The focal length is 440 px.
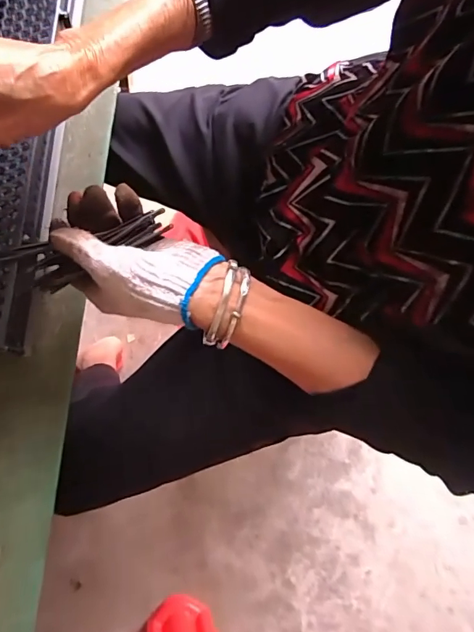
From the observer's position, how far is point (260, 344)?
31.1 cm

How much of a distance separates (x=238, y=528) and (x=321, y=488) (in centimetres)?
20.3

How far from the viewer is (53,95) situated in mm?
236

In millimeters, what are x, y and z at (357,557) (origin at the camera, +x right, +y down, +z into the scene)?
(228, 486, 1114)

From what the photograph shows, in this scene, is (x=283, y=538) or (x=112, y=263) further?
(x=283, y=538)

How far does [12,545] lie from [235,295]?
317mm

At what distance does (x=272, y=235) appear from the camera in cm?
40.5

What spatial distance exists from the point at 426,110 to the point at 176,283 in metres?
0.179

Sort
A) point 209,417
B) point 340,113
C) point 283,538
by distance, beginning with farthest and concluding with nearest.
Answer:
point 283,538 > point 209,417 > point 340,113

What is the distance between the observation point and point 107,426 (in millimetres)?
529

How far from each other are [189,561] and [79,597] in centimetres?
23.6

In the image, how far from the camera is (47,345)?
41.5cm

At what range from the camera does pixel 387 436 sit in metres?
0.357

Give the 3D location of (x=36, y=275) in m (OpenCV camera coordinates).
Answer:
(-0.165, -0.035, 0.332)

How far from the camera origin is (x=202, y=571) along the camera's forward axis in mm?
1047

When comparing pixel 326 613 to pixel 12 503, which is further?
pixel 326 613

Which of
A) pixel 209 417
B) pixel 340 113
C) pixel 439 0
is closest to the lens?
pixel 439 0

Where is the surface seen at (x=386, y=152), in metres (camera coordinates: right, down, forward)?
(0.092, -0.110, 0.292)

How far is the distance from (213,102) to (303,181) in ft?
0.643

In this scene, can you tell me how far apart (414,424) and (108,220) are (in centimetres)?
27.3

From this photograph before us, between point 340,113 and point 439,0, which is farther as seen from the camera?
point 340,113

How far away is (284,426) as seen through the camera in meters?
0.548

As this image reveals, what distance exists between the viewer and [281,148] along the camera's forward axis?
0.424 meters
